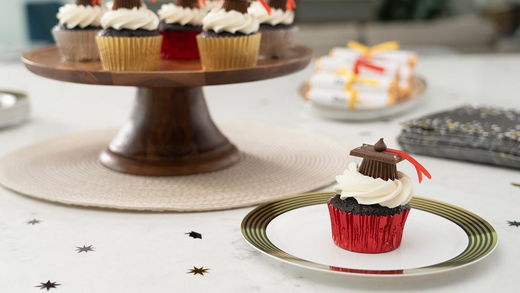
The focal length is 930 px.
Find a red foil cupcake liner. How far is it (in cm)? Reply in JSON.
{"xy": [367, 230], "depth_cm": 74.4}
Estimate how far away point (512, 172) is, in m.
0.996
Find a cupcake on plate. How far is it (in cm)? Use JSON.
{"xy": [373, 200], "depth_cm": 73.7}
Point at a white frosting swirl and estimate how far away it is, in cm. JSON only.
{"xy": [373, 187], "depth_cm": 73.4}
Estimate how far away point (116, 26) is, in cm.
91.4
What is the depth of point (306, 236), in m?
0.777
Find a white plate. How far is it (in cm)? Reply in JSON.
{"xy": [414, 255], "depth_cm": 74.5}
